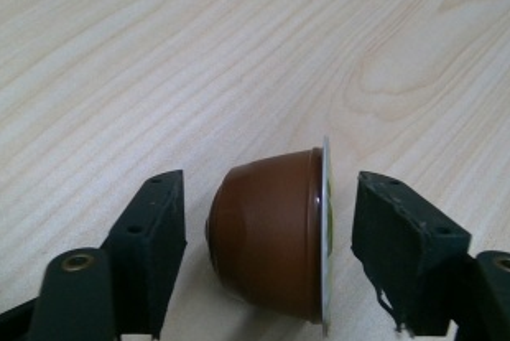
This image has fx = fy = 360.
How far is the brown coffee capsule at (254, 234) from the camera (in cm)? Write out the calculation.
True size ≈ 2.9 cm
Endpoints: (208, 234), (329, 234)
Size in the image = 329 − 208 = 121 px
Distance = focal length × true size ÷ size in the image = 360 × 2.9 ÷ 121 = 8.6 cm
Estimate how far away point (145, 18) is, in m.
0.164
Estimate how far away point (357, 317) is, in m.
0.116
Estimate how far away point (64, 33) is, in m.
0.157
